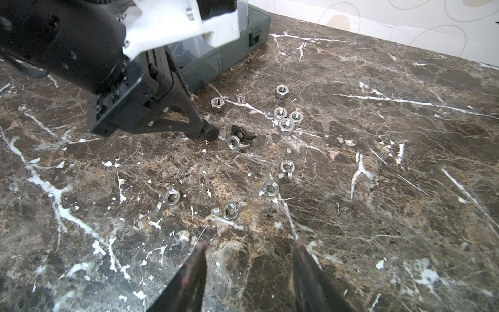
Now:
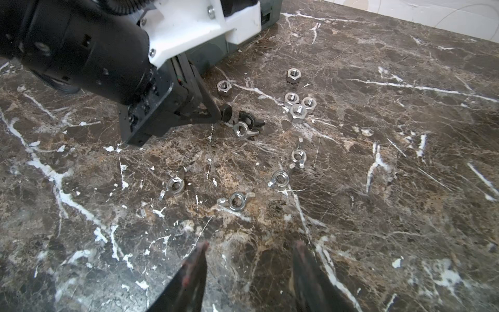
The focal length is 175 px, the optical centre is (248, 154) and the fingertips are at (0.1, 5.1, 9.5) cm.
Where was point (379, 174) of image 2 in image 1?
[362, 181]
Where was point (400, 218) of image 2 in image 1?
[383, 221]
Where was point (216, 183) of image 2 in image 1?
[211, 194]
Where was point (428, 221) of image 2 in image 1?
[408, 224]
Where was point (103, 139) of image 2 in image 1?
[101, 155]
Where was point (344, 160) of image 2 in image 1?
[329, 168]
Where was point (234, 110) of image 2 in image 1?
[227, 124]
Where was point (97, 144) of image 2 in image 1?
[96, 159]
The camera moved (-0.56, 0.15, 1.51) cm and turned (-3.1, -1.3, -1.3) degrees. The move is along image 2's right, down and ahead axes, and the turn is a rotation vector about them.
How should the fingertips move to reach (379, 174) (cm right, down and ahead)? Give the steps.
In image 1: (362, 181)
Lens distortion: small
Corrected for the turn = (362, 181) rotated by (3.1, 1.3, 1.3) degrees = (366, 174)
Disparity in x = 366 - 379 = -13 px
Pixels from centre = 366 - 248 = 118 px
Depth = (focal length * move right - pixels from centre * move ahead) / disparity = (175 * (-0.56) - 118 * 1.51) / (-13) = (-98 - 178.18) / (-13) = -276.18 / (-13) = 21.2 cm
Right of the camera: about 15.9 cm
Down from the camera: about 2.2 cm
From the fingertips = (right, down, depth) - fingertips = (15.9, 2.2, 21.2) - (0.1, 5.1, 9.5) = (15.8, -2.9, 11.7) cm
If I closed now, would that point be between the fingertips? no
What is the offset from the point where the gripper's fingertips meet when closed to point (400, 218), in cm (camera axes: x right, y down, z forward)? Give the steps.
In image 1: (383, 221)
Lens distortion: small
Corrected for the turn = (383, 221) rotated by (3.1, 1.3, 1.3) degrees = (385, 214)
Disparity in x = 385 - 400 = -15 px
Pixels from centre = 385 - 248 = 137 px
Depth = (focal length * move right - pixels from centre * move ahead) / disparity = (175 * (-0.56) - 137 * 1.51) / (-15) = (-98 - 206.87) / (-15) = -304.87 / (-15) = 20.3 cm
Right of the camera: about 17.7 cm
Down from the camera: about 6.9 cm
From the fingertips = (right, down, depth) - fingertips = (17.7, 6.9, 20.3) - (0.1, 5.1, 9.5) = (17.6, 1.8, 10.8) cm
If I closed now, would that point be between the fingertips? no
